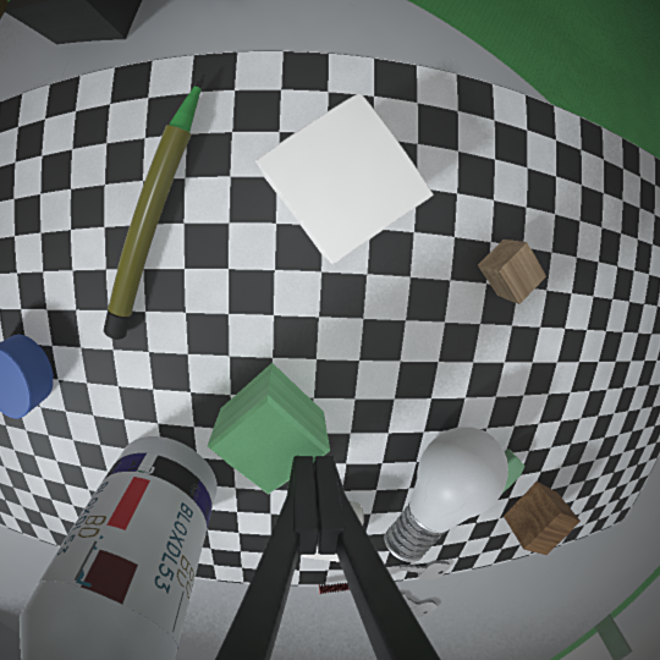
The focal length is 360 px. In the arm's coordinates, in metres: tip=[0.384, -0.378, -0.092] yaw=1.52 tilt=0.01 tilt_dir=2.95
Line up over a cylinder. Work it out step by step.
Cylinder: pixel (16, 375)
Spot straight below the gripper: (312, 461)
Error right in the image ≈ -0.140 m
Error up in the image ≈ 0.023 m
Image right, in the arm's axes = (cos(yaw), sin(yaw)) = (cos(1.52), sin(1.52)) = (0.051, 0.999)
Image up, in the arm's axes = (-sin(yaw), cos(yaw)) = (-0.999, 0.051)
Move = error right * image right + error up * image up = -0.140 * (0.051, 0.999) + 0.023 * (-0.999, 0.051) = (-0.030, -0.139) m
New position = tip + move = (0.384, -0.378) + (-0.030, -0.139) = (0.354, -0.517) m
Length of the move = sqrt((-0.030)^2 + (-0.139)^2) = 0.142 m
Lined up already (within 0.02 m)? 0.142 >= 0.02, so no
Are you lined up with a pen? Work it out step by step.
Pen: pixel (148, 215)
Spot straight below the gripper: (312, 461)
Error right in the image ≈ -0.066 m
Error up in the image ≈ 0.090 m
Image right, in the arm's axes = (cos(yaw), sin(yaw)) = (cos(1.52), sin(1.52)) = (0.051, 0.999)
Image up, in the arm's axes = (-sin(yaw), cos(yaw)) = (-0.999, 0.051)
Move = error right * image right + error up * image up = -0.066 * (0.051, 0.999) + 0.090 * (-0.999, 0.051) = (-0.093, -0.061) m
New position = tip + move = (0.384, -0.378) + (-0.093, -0.061) = (0.291, -0.439) m
Length of the move = sqrt((-0.093)^2 + (-0.061)^2) = 0.111 m
Lined up (within 0.02 m)? 0.111 >= 0.02, so no
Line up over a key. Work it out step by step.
Key: pixel (428, 570)
Spot straight below the gripper: (312, 461)
Error right in the image ≈ 0.090 m
Error up in the image ≈ -0.130 m
Image right, in the arm's axes = (cos(yaw), sin(yaw)) = (cos(1.52), sin(1.52)) = (0.051, 0.999)
Image up, in the arm's axes = (-sin(yaw), cos(yaw)) = (-0.999, 0.051)
Move = error right * image right + error up * image up = 0.090 * (0.051, 0.999) + (-0.130) * (-0.999, 0.051) = (0.134, 0.083) m
New position = tip + move = (0.384, -0.378) + (0.134, 0.083) = (0.518, -0.295) m
Length of the move = sqrt(0.134^2 + 0.083^2) = 0.158 m
Lined up already (within 0.02 m)? 0.158 >= 0.02, so no
